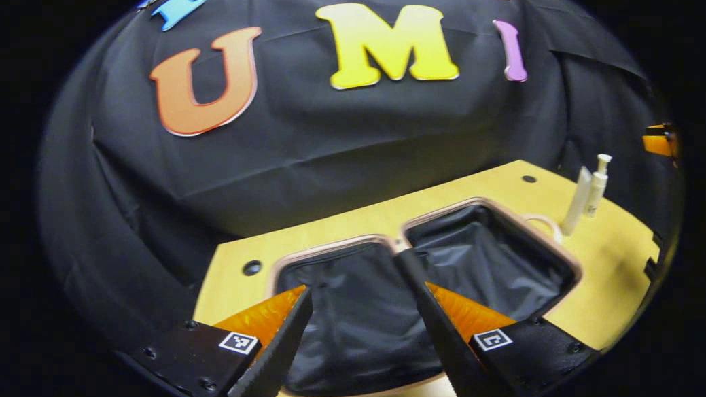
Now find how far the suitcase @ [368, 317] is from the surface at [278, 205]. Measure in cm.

about 37.8 centimeters

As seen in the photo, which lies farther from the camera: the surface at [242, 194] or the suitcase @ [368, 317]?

the surface at [242, 194]

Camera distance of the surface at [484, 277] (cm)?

about 26.8 centimeters

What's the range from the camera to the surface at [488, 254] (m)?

about 0.309 meters

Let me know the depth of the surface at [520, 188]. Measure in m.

about 0.488 meters

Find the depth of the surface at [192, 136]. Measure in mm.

about 386 millimeters

